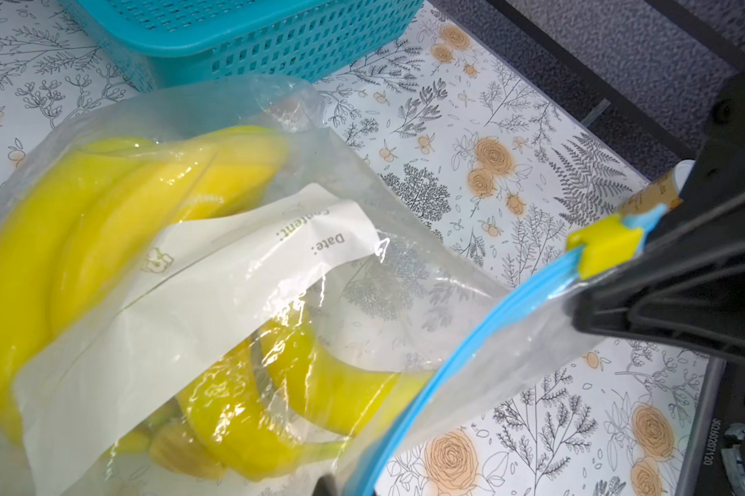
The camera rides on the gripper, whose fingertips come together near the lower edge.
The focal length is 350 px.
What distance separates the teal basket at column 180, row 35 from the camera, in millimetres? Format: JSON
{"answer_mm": 181}

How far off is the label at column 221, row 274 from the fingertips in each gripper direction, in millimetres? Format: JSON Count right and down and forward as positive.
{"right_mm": -43, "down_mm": -36, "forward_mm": 56}

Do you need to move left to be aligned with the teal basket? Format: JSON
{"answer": true}

